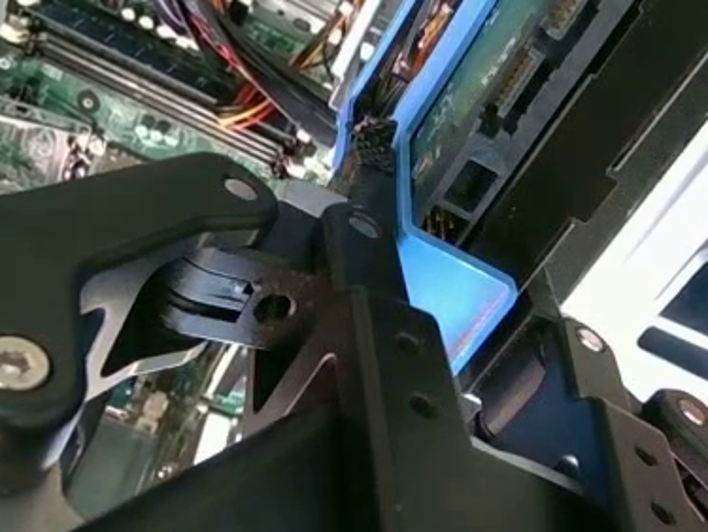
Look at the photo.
How far is point x=25, y=444 away from point x=320, y=91, in millimeters? A rough figure will do. Digits only. Answer: 268
Nearer to camera: point x=320, y=91, or point x=25, y=444? Answer: point x=25, y=444
Measure point x=665, y=97 to point x=418, y=523, straight line. In millimeters, please. A rough figure will do. Digits only. Answer: 80
Tell me how far into the scene point x=418, y=523 sits, measured from the camera. In millimeters, please. A rough figure will do. Digits only. Answer: 66
